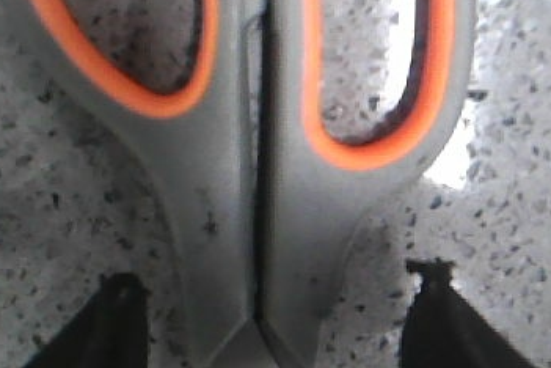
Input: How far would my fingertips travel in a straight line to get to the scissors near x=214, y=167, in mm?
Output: 29
